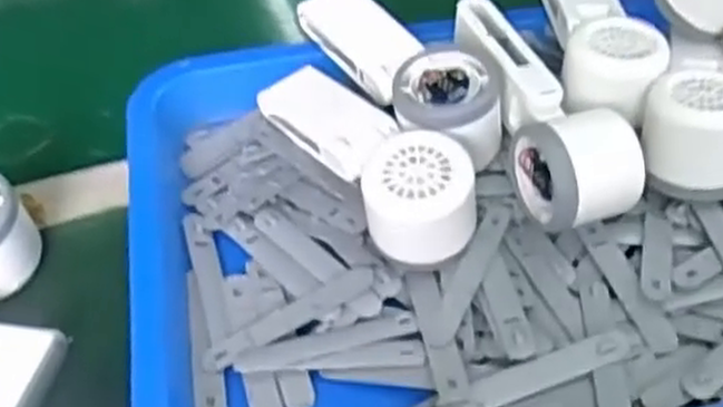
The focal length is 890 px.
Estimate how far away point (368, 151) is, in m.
0.466
